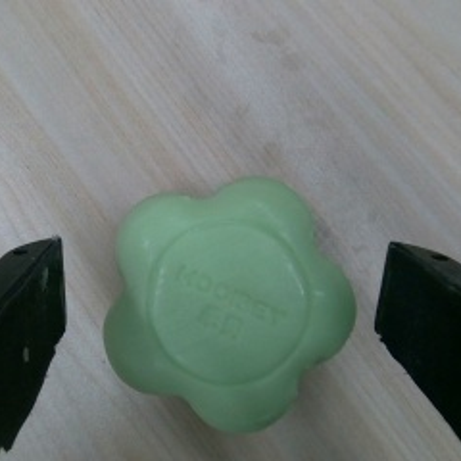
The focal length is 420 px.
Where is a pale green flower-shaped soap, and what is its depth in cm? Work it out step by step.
Position in the image: (233, 314)
Edges: (118, 242), (337, 349)
Span in pixels = sqrt((337 - 118)**2 + (349 - 242)**2) = 244 px
Real span ~ 6.0 cm
Distance = focal length * real span / span in pixels = 420 * 6.0 / 244 = 10.3 cm
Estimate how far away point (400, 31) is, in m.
0.14
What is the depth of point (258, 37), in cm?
14.0
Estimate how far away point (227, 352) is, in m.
0.10
